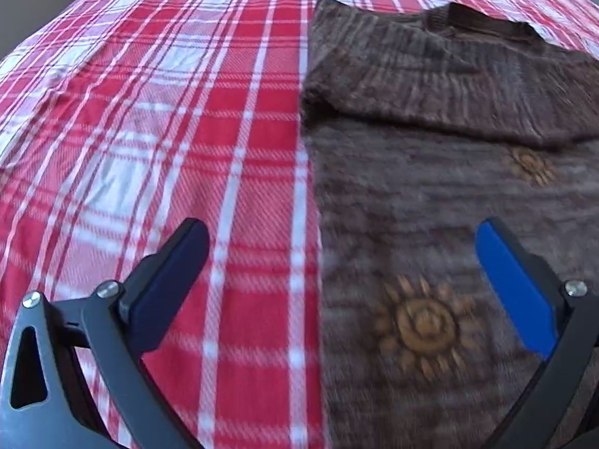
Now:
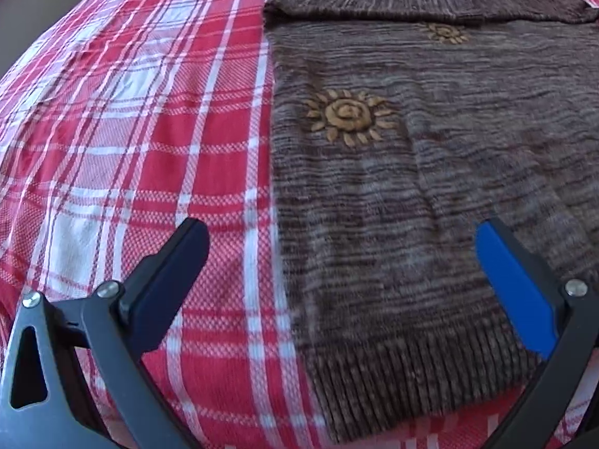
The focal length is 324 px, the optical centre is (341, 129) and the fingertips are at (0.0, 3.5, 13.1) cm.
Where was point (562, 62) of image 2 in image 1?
out of view
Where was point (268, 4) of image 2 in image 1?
[309, 88]
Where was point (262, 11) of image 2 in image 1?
[301, 97]
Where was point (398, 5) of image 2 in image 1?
[474, 110]
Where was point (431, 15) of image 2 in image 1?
[516, 135]
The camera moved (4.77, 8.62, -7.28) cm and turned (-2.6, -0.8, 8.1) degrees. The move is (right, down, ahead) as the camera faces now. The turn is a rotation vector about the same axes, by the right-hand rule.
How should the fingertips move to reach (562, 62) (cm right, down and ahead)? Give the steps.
In image 1: out of view, so can't triangulate
Depth ≈ 25.4 cm
Right of the camera ≈ 21.4 cm
Down from the camera ≈ -6.4 cm
From the fingertips = (right, down, depth) - fingertips = (21.4, -6.4, 25.4) - (0.0, 3.5, 13.1) = (21.4, -9.9, 12.3) cm
Between the fingers? no
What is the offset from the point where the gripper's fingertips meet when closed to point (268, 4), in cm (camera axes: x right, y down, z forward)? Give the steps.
In image 1: (309, 88)
Lens distortion: too large to triangulate
Depth ≈ 28.7 cm
Right of the camera ≈ -7.0 cm
Down from the camera ≈ -11.9 cm
From the fingertips = (right, down, depth) - fingertips = (-7.0, -11.9, 28.7) - (0.0, 3.5, 13.1) = (-7.0, -15.4, 15.6) cm
Between the fingers? no
